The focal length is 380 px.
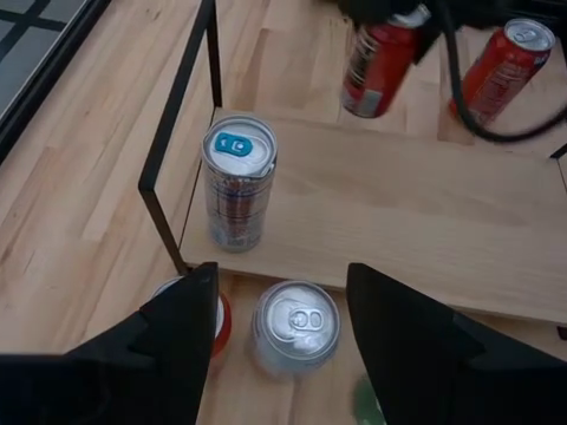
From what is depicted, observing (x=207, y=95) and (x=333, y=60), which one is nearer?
(x=207, y=95)

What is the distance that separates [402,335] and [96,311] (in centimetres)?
36.3

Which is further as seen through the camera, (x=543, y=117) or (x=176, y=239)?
(x=543, y=117)

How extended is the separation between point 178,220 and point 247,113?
0.178 m

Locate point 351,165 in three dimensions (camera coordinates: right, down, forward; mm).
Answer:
(74, -52, 434)

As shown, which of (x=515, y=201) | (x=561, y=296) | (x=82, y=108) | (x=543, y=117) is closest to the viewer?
(x=561, y=296)

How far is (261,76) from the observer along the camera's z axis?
550 millimetres

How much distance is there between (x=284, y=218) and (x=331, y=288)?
0.272ft

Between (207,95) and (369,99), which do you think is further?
(207,95)

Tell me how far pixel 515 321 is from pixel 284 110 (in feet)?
1.195

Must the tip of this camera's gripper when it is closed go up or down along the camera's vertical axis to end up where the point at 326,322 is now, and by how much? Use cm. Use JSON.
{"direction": "down", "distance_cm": 5.7}

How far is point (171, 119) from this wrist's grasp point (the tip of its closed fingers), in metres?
0.197

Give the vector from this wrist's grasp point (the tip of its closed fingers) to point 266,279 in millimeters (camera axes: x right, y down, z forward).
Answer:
(-18, 44, 255)

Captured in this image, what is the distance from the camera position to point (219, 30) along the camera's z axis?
589 mm

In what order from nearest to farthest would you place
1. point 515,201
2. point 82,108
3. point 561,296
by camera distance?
1. point 561,296
2. point 515,201
3. point 82,108

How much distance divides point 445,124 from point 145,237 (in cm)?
42.2

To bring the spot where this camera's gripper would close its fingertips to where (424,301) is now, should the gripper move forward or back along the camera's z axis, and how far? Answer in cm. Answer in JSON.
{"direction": "back", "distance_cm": 2.7}

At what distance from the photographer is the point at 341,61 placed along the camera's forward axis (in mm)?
581

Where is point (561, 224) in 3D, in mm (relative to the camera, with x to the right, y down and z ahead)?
(294, 13, 431)

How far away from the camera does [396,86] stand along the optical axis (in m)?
0.438

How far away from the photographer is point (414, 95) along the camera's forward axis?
0.563 metres

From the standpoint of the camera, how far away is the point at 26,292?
364 mm

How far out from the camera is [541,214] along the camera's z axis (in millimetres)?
435

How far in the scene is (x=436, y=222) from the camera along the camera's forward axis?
41.3 centimetres

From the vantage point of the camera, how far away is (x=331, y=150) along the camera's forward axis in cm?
44.0

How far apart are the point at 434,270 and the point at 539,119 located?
0.337 metres

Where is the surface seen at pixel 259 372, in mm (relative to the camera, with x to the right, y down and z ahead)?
(-24, 151, 358)
